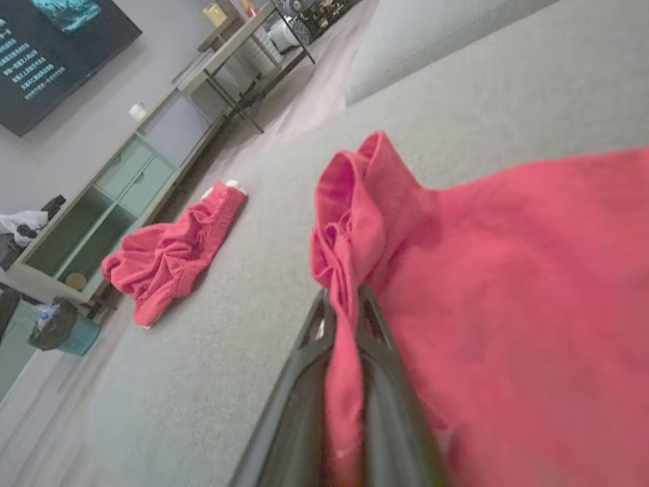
* **how much farther the spot at pixel (352, 118) is than the spot at pixel (399, 179):** 25.3 centimeters
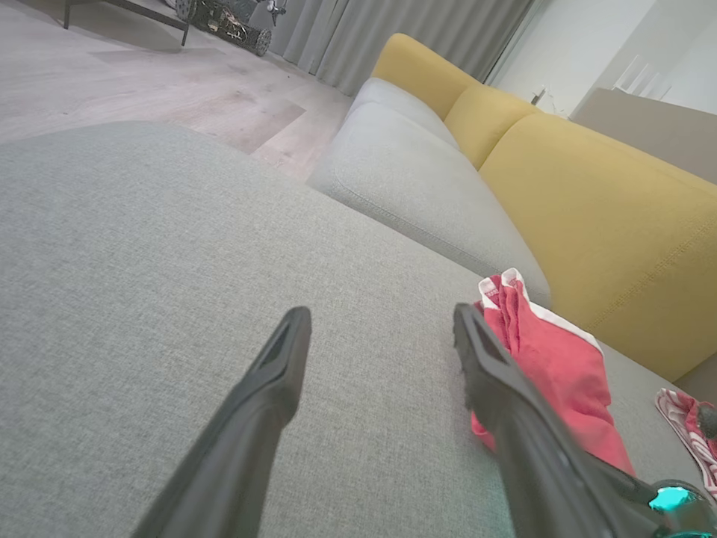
* **how much farther the spot at pixel (619, 394) is than the spot at pixel (322, 361):** 15.3 centimeters
